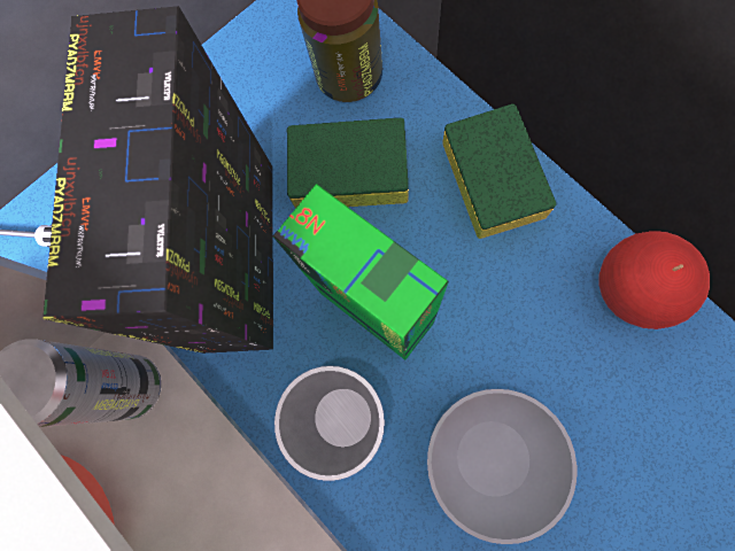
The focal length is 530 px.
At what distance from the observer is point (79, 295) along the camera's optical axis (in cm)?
25.6

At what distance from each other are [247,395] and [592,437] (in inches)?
11.14

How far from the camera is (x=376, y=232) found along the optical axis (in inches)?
11.41

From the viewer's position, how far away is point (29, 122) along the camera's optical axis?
2.046ft

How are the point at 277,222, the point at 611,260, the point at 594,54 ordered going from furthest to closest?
the point at 594,54 → the point at 277,222 → the point at 611,260

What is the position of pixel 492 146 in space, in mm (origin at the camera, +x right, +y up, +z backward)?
(106, 109, -446)

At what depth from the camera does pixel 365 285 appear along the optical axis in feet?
0.930

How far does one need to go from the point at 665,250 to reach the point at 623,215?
1.699 feet

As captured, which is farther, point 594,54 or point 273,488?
point 594,54

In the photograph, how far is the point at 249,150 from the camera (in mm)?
416

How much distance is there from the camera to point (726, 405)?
41.7cm

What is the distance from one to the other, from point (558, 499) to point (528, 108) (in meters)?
0.643

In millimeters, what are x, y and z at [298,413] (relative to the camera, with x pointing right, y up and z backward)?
(-52, -104, -394)

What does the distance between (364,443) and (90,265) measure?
0.235 meters

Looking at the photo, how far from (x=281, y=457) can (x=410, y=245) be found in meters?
0.210

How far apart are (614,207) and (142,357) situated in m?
0.742

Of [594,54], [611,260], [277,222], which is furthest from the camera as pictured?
[594,54]

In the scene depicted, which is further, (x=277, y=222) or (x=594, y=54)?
(x=594, y=54)

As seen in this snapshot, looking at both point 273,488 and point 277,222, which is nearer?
point 273,488

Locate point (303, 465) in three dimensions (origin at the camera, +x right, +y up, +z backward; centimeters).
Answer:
(-4.3, -12.8, -35.5)

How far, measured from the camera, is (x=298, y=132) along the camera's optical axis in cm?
45.9

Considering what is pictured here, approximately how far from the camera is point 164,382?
1.450 ft

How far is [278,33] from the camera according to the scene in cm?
52.4
